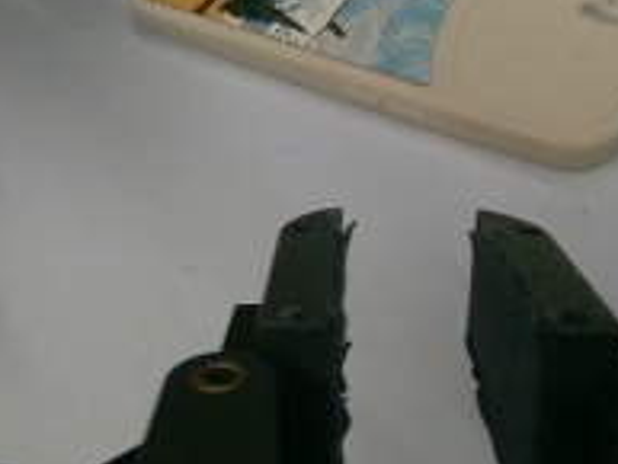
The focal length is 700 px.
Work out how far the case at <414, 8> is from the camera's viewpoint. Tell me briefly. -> The depth is 0.205 meters.
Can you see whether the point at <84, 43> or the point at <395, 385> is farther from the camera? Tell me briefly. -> It would be the point at <84, 43>.
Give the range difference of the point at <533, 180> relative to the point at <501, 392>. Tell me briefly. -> The point at <533, 180> is farther by 0.089 meters.
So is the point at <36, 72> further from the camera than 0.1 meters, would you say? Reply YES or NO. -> YES
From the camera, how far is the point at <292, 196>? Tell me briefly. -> Approximately 0.196 meters.
